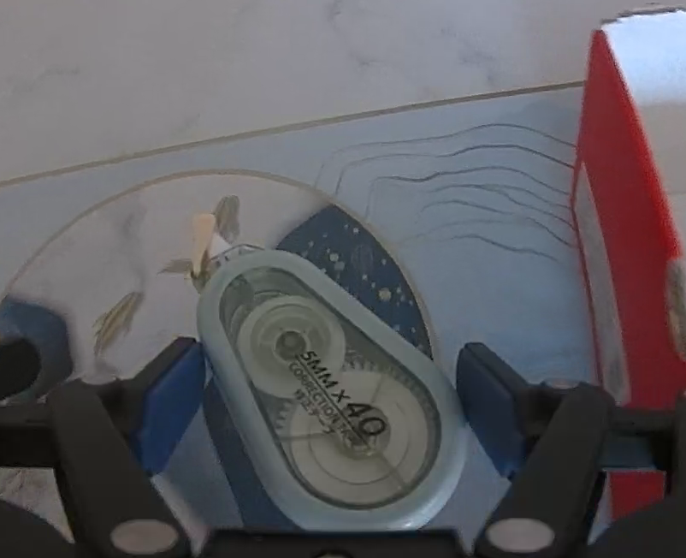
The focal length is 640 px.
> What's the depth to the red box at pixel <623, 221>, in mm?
About 198 mm.
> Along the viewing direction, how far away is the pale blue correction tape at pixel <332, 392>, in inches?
About 5.2 in.
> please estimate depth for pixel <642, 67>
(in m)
About 0.204 m.
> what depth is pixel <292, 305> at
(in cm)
About 14.2 cm.
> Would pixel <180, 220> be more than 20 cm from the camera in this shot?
Yep.
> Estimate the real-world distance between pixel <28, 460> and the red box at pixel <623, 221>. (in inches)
About 7.3 in.
